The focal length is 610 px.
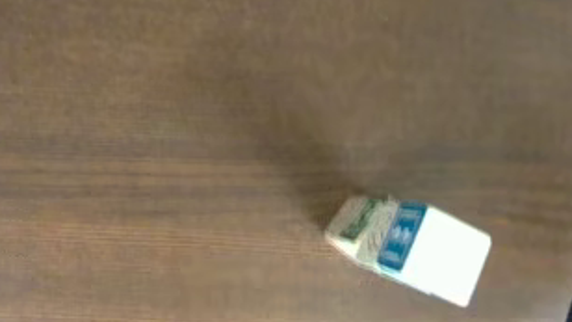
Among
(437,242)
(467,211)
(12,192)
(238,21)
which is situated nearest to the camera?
(437,242)

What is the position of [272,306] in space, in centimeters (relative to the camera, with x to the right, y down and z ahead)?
(-0.8, 8.3, 35.5)

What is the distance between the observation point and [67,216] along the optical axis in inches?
13.11

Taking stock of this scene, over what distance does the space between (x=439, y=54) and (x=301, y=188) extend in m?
0.125

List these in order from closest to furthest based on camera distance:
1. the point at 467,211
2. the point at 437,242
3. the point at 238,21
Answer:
the point at 437,242, the point at 238,21, the point at 467,211

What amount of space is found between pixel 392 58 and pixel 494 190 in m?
0.106

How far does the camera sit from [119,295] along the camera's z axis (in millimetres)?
337

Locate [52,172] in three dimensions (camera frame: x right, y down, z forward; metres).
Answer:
(-0.130, 0.006, 0.332)

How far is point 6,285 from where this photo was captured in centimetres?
32.5

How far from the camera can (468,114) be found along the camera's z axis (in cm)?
38.7

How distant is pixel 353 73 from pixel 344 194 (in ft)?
0.244

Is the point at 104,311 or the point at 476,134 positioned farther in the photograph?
the point at 476,134

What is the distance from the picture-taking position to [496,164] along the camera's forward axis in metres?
0.389

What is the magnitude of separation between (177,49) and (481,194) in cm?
21.0

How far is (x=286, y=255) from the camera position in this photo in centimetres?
35.8

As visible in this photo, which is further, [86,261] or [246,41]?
[246,41]

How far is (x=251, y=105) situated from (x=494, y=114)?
159 mm

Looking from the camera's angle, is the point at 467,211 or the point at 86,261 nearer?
the point at 86,261

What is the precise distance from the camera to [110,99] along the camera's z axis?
1.119 feet

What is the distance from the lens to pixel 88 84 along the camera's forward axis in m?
0.339

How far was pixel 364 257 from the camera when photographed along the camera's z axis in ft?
0.944

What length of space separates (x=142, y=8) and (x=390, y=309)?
0.232 m

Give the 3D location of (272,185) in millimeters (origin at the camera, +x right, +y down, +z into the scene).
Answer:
(-8, 14, 358)
